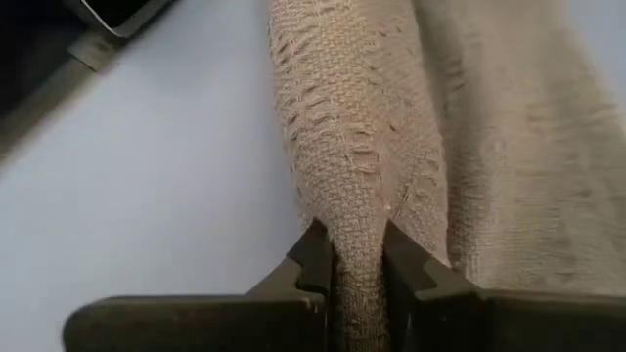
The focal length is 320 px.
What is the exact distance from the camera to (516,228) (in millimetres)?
144

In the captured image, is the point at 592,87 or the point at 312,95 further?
the point at 592,87

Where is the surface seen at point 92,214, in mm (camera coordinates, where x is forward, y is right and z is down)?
(143, -101, 17)

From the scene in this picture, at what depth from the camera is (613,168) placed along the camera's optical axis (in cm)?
15.3

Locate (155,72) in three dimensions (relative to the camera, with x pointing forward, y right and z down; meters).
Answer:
(0.171, -0.086, -0.057)

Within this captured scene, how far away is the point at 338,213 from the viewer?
8.6 cm

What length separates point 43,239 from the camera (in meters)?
0.139

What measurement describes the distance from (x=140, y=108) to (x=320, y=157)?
0.120 m

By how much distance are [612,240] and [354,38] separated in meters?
0.148

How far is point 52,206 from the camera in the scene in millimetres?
144

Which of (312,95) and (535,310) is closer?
(535,310)

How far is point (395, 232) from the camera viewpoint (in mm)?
90

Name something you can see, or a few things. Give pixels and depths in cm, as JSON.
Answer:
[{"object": "towel", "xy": [353, 221], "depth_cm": 8.4}]

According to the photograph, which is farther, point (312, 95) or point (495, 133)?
point (495, 133)

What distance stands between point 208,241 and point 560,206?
0.545 feet

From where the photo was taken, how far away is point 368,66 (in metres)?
0.111

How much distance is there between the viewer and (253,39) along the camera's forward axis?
0.594 feet
